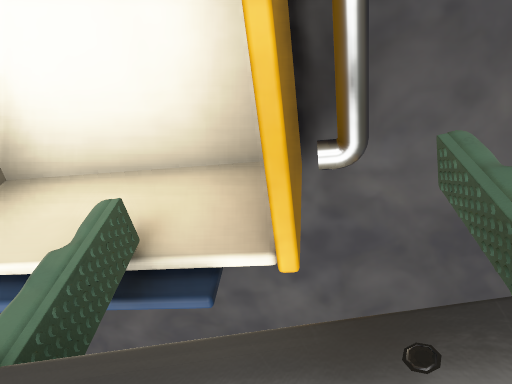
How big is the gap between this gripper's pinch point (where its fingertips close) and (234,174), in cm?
6.5

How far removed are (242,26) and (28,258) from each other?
0.133 metres

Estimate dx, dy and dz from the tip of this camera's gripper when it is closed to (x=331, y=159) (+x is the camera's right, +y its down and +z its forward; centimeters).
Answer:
(2.2, -1.3, 1.4)

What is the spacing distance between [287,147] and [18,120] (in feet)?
0.543

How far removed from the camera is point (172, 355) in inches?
2.60

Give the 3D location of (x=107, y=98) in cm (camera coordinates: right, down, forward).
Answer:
(-7.4, -4.7, 21.4)

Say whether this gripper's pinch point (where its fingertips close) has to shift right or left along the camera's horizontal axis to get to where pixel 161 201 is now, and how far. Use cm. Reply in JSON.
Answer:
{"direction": "left", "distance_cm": 5.1}

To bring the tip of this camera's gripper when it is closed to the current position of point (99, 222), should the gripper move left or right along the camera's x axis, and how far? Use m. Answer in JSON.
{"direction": "left", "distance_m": 0.059}

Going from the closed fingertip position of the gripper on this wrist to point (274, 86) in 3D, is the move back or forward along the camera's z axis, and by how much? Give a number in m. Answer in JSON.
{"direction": "back", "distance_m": 0.031}

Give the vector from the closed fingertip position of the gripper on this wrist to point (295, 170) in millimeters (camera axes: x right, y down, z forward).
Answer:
(8, -8, 14)

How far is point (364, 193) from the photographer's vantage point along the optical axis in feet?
0.780

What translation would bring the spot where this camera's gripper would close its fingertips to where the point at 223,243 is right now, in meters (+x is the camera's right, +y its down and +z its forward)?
(-0.019, 0.020, 0.012)

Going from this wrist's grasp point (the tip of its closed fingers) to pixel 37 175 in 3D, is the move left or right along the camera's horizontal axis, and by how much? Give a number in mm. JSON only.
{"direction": "left", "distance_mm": 131}

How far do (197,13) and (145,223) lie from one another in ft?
0.313

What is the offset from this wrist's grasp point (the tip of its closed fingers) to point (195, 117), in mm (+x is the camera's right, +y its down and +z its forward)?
(-37, -37, 62)

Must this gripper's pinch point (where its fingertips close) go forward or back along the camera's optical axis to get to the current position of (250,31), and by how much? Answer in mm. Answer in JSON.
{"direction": "back", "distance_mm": 38}

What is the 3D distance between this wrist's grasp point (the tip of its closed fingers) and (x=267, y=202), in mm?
34

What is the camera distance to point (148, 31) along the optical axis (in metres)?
0.196

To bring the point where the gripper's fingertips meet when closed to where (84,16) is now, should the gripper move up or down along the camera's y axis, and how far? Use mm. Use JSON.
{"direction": "up", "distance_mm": 80}

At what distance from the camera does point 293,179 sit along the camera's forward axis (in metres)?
0.151
